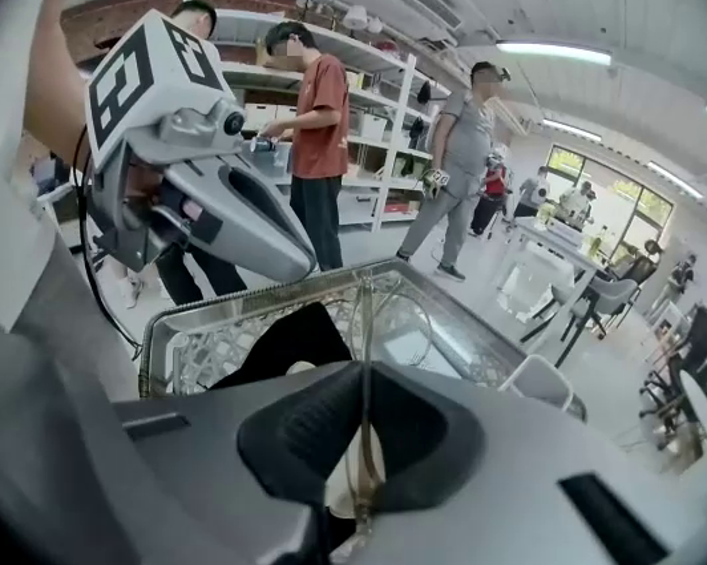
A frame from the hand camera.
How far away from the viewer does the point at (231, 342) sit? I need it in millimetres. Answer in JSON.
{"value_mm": 310}
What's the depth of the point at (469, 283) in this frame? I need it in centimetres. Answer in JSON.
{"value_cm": 179.4}
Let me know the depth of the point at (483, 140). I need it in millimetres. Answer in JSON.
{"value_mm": 945}
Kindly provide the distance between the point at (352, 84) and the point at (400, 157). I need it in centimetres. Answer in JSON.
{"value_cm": 94.9}
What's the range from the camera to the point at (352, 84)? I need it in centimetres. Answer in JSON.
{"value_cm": 133.0}
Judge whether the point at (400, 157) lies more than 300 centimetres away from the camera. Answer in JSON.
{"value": false}
